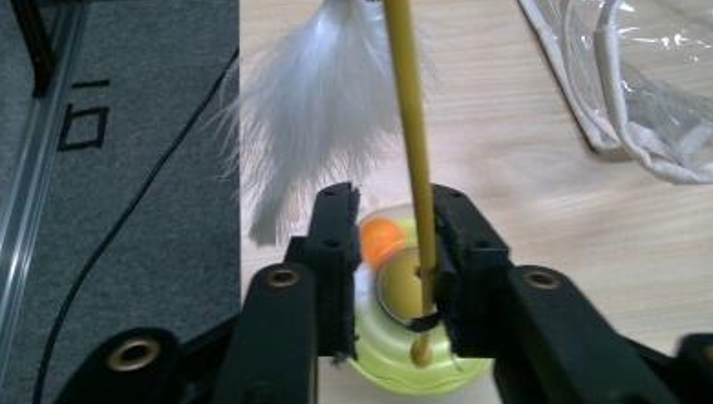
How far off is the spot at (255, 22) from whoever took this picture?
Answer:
The spot at (255, 22) lies at roughly 12.4 inches from the camera.
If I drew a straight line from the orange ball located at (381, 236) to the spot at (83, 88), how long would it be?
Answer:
Going straight from the orange ball located at (381, 236) to the spot at (83, 88) covers 47.9 inches.
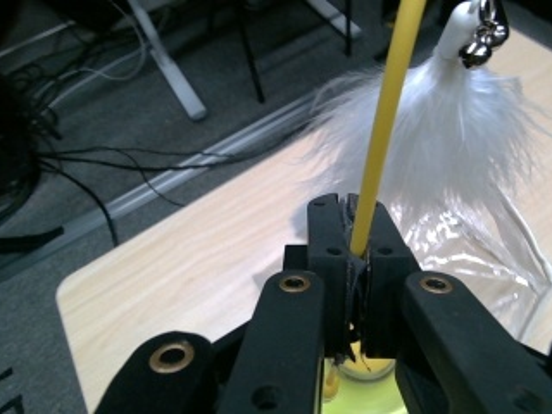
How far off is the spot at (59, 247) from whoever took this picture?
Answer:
The spot at (59, 247) lies at roughly 53.8 inches from the camera.
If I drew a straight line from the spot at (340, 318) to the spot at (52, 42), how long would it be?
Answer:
Going straight from the spot at (340, 318) to the spot at (52, 42) covers 94.8 inches.
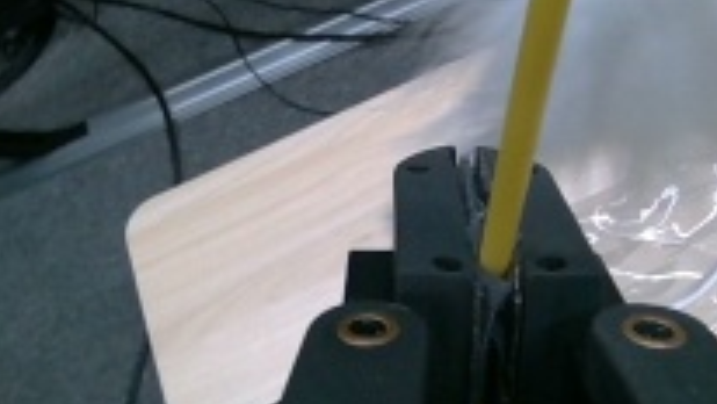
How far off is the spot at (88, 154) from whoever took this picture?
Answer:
The spot at (88, 154) lies at roughly 57.3 inches from the camera.
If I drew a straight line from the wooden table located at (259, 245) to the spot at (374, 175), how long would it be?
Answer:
Going straight from the wooden table located at (259, 245) to the spot at (374, 175) covers 3.6 inches.
